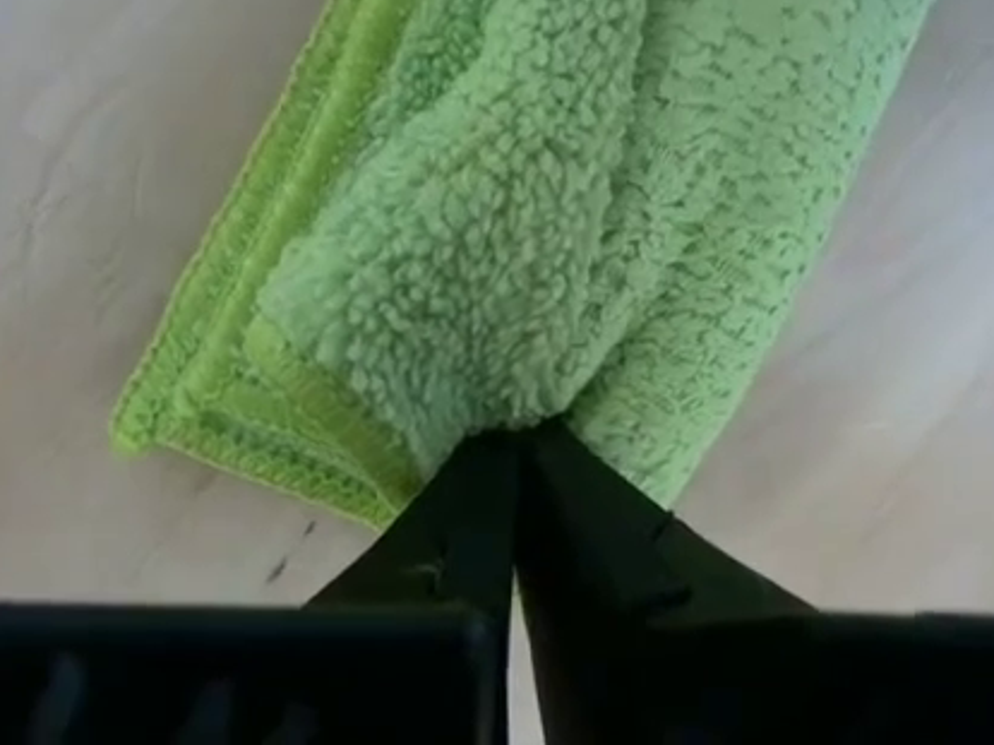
Q1. In 3D, how far are the fingertips from the green towel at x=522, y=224 in m? Return JSON.
A1. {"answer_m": 0.035}

